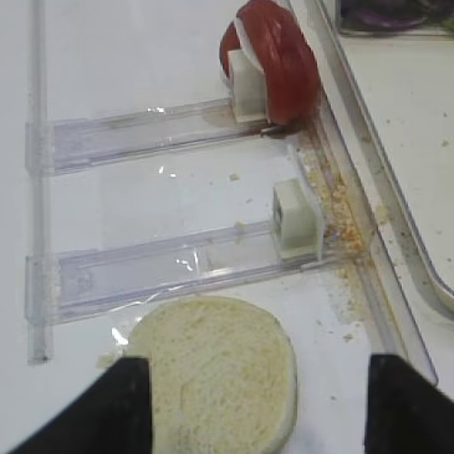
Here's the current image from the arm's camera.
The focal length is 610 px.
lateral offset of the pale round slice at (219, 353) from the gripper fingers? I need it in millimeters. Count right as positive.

-16

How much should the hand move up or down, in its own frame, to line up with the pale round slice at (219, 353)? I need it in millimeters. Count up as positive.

-75

